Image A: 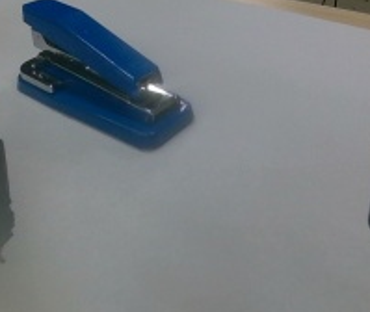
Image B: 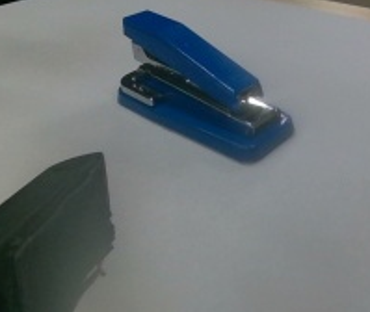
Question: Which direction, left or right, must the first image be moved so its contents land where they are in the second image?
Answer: Right.

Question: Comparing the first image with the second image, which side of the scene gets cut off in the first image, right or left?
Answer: Left.

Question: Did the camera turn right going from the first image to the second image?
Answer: No.

